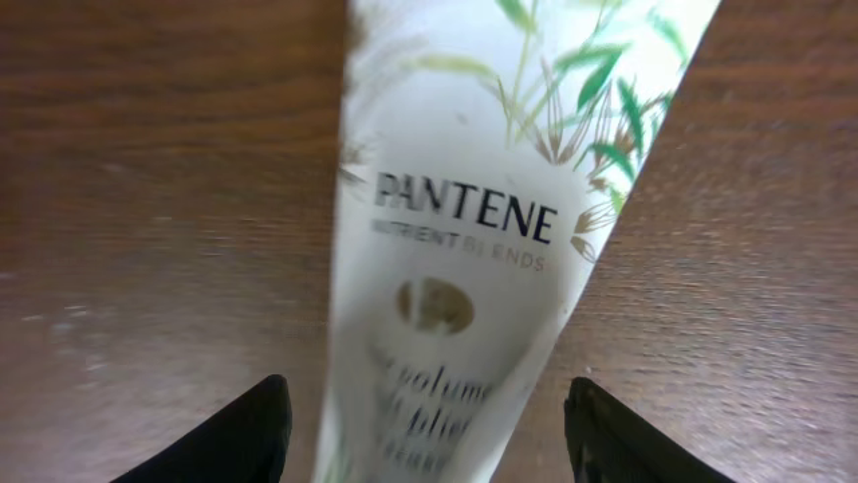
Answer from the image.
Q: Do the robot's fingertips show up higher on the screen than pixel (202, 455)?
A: Yes.
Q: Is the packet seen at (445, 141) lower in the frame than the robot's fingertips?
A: No.
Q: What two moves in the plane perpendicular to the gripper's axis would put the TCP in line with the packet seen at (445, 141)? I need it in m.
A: Move the gripper 0.005 m to the right and 0.050 m up.
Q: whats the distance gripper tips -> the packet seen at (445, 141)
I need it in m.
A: 0.058 m in a straight line.
